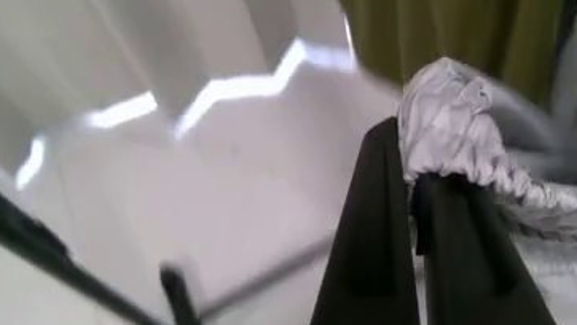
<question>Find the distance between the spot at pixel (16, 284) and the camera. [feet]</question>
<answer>About 3.8ft.</answer>
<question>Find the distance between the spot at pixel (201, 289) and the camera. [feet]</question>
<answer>About 3.5ft.</answer>
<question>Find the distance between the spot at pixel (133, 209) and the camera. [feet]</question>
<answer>About 4.0ft.</answer>
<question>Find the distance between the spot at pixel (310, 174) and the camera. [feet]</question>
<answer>About 3.8ft.</answer>
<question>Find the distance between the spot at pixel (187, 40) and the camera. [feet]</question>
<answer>About 4.0ft.</answer>
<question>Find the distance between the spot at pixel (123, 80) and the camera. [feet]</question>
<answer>About 4.0ft.</answer>
